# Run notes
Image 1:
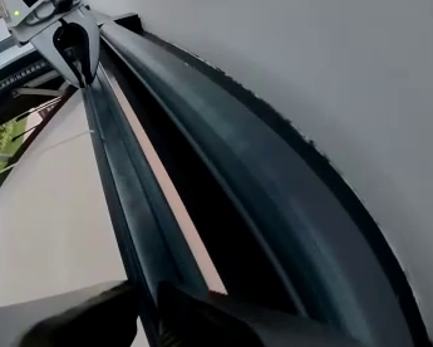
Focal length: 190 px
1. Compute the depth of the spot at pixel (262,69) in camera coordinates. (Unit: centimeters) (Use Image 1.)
21.7
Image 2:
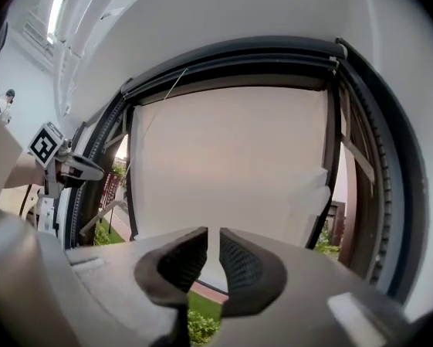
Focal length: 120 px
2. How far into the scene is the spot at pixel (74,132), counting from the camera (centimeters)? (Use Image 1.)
39.0
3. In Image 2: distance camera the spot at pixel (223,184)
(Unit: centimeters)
36.4
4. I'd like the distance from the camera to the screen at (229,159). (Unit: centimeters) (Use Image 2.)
35.1
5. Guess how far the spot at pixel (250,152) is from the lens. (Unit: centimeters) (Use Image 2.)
32.6
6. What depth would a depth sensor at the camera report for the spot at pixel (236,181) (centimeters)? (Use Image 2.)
34.7
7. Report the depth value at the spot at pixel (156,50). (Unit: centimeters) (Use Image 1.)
22.9
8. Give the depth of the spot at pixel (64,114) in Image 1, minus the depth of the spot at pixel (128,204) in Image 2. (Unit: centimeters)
-11.9
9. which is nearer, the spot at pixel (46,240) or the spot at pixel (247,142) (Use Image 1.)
spot at pixel (247,142)
